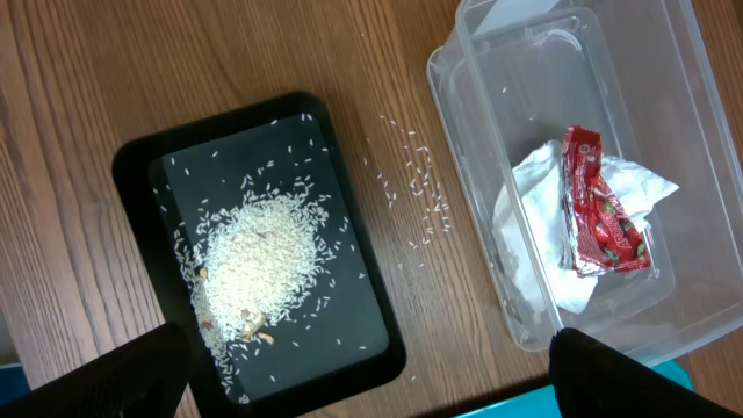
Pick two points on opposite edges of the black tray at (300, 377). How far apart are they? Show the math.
Actual size ~ 19.2 cm
Edges: (156, 296), (364, 229)
Size in pixels = sqrt((364 - 156)**2 + (296 - 229)**2) = 219 px
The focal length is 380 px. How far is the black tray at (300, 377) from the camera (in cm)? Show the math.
Distance from the camera = focal length * actual size / size in pixels = 380 * 19.2 / 219 = 33.3 cm
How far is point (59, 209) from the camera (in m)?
0.342
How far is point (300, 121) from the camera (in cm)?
35.9
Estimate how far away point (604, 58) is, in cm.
38.6
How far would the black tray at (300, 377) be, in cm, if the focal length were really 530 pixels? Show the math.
Distance from the camera = focal length * actual size / size in pixels = 530 * 19.2 / 219 = 46.5 cm
